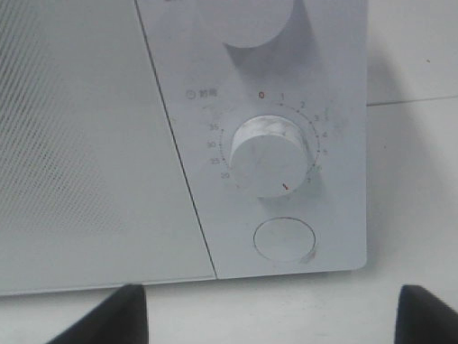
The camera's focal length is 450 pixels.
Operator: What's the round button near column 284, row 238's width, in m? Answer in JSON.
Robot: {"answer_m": 0.035}
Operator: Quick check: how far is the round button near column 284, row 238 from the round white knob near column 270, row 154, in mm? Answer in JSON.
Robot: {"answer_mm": 69}
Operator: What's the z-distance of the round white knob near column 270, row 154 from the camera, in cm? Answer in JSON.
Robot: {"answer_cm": 20.6}
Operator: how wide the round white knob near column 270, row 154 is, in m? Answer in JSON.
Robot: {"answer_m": 0.036}
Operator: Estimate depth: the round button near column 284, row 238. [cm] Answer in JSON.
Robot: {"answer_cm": 25.9}
